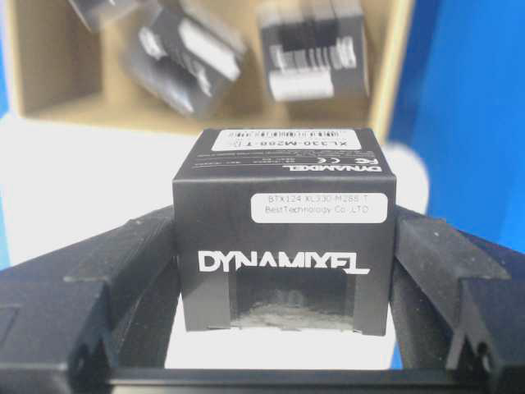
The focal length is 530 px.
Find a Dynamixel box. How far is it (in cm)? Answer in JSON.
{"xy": [285, 209], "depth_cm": 13.0}
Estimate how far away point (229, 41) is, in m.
0.321
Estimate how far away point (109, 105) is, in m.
0.367
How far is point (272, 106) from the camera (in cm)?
36.6
